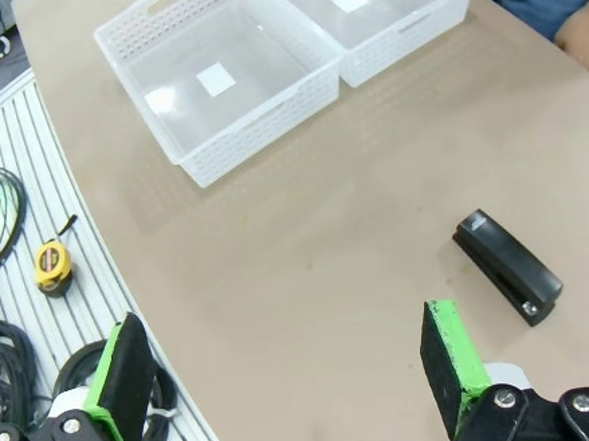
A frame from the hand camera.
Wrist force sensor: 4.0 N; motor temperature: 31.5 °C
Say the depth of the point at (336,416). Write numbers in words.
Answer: Forty-one centimetres
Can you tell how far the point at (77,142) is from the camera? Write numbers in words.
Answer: Sixty centimetres
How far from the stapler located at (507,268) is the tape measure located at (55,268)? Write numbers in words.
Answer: Fifty-nine centimetres
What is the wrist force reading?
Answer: 4.0 N
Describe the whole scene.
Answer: A tan tabletop fills most of the view, with two translucent white baskets at the top and a black stapler on the right. To the left, a yellow and black tape measure and black cables lie on a ridged pale surface. Black and green gripper fingers show at the bottom.
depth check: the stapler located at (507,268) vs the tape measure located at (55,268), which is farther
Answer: The tape measure
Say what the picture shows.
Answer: A gripper is over a tan table with a black stapler and two white plastic baskets on it.
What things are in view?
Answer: Two white plastic baskets, a black stapler, a yellow and black tape measure, black cables and gripper fingers.
